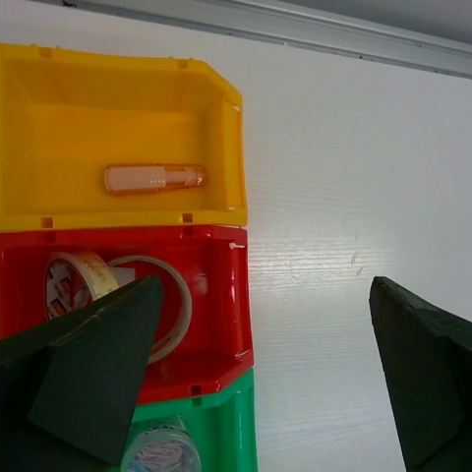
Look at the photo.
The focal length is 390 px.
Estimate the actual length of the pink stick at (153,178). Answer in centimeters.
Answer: Best guess, 8 cm.
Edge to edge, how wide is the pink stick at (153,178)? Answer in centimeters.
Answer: Something like 2 cm.
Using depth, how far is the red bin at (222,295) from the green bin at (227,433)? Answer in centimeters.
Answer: Roughly 12 cm.
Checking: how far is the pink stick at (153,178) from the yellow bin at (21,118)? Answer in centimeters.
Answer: They're about 10 cm apart.
